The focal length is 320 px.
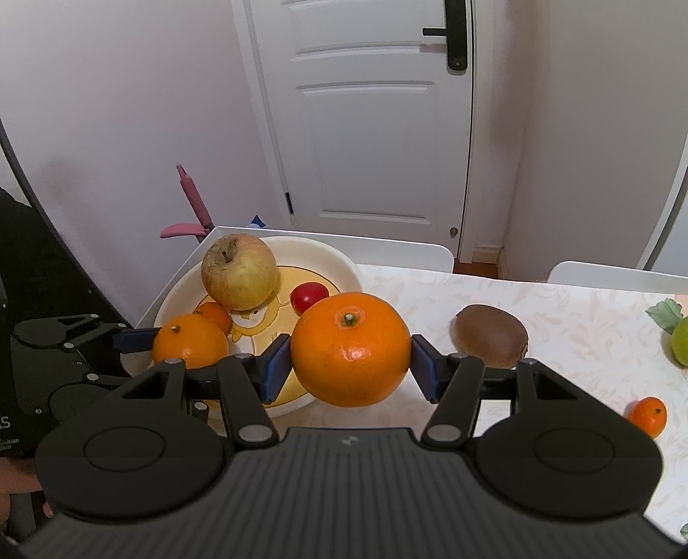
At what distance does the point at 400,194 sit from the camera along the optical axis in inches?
49.20

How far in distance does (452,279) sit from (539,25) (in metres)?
0.872

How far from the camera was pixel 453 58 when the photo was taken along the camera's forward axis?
0.827 meters

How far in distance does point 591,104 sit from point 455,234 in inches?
35.61

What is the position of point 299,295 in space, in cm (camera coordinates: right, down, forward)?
(-4.3, 2.7, 28.0)

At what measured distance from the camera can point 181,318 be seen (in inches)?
8.26

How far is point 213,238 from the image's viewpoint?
0.353m

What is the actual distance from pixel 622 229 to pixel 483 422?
39.5cm

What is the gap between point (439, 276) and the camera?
0.312 m

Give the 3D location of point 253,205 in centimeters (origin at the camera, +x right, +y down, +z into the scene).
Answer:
(-38.6, -23.7, 124.2)

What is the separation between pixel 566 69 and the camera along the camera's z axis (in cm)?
50.0

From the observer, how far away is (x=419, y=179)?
1.182m

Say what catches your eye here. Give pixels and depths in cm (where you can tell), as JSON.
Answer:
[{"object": "small mandarin", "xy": [647, 415]}, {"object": "green fruit", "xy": [680, 340]}, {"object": "plate", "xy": [340, 262], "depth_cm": 30.5}, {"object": "kiwi", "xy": [490, 336], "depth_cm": 22.8}]

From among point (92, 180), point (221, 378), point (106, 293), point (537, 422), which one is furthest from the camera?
point (106, 293)

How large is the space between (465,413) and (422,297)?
241 millimetres

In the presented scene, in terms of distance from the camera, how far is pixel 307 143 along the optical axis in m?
1.196

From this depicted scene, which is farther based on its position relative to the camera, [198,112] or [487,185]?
[487,185]

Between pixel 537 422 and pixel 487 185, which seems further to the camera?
pixel 487 185
